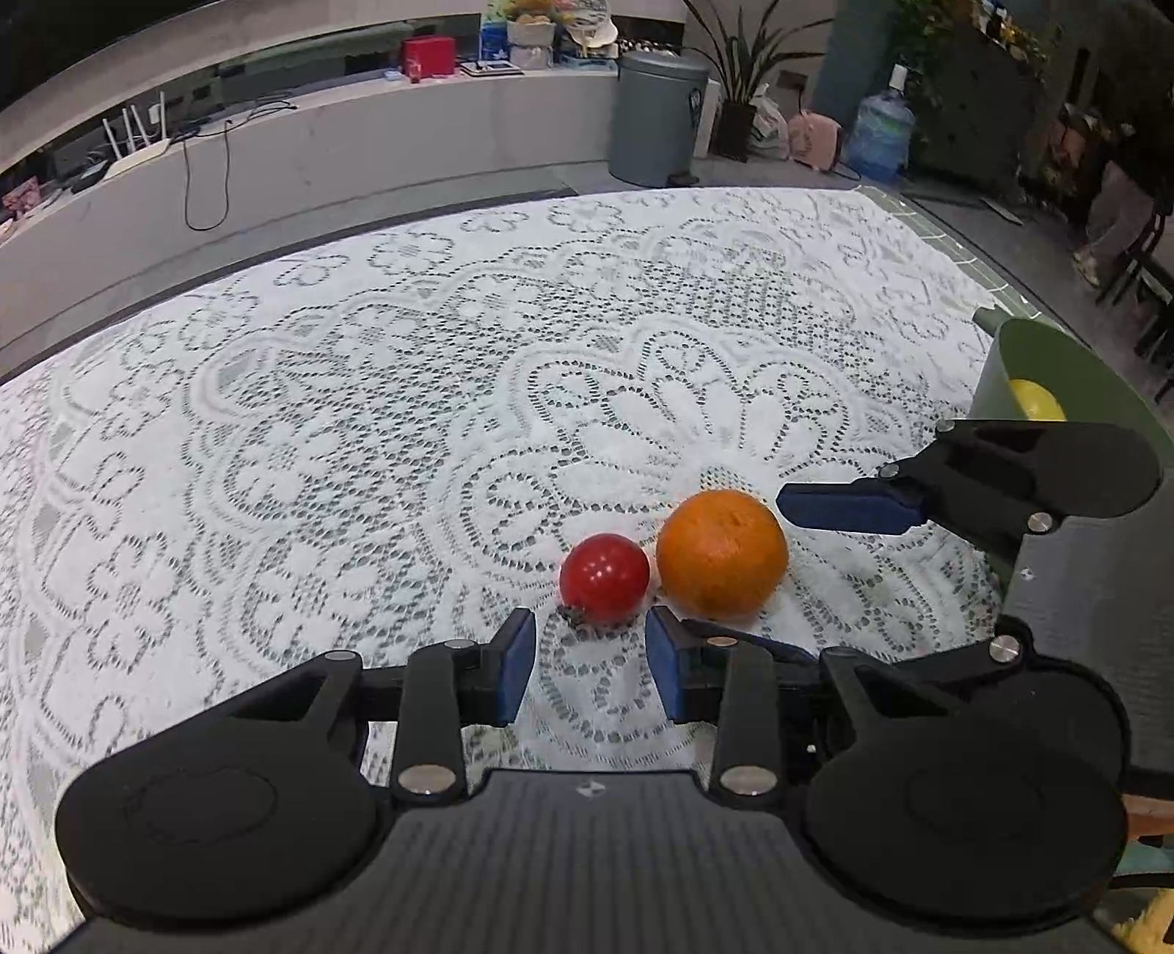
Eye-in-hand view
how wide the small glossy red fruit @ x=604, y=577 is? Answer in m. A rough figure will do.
Roughly 0.03 meters.
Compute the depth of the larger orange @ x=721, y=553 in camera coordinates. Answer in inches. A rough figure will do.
It's about 7 inches away.
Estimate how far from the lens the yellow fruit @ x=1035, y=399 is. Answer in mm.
Looks like 217 millimeters.
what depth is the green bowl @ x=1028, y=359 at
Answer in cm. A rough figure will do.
It's roughly 24 centimeters from the lens.
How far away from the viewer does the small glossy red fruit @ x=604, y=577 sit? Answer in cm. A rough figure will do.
I'd say 18 centimeters.
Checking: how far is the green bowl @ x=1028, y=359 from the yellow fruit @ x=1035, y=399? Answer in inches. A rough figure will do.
Straight line: 2 inches.
